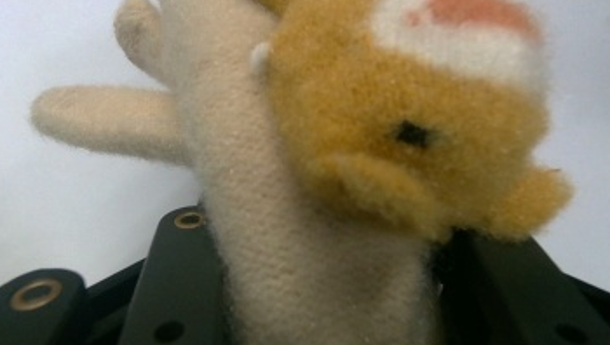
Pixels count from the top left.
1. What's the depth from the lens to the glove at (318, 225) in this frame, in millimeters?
approx. 66 mm
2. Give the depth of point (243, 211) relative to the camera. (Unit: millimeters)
approx. 67 mm
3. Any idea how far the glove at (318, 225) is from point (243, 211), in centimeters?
approx. 1.3 cm
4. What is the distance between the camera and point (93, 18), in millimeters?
approx. 227 mm
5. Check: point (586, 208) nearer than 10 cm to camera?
no
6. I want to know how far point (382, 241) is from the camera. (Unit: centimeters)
approx. 6.7 cm
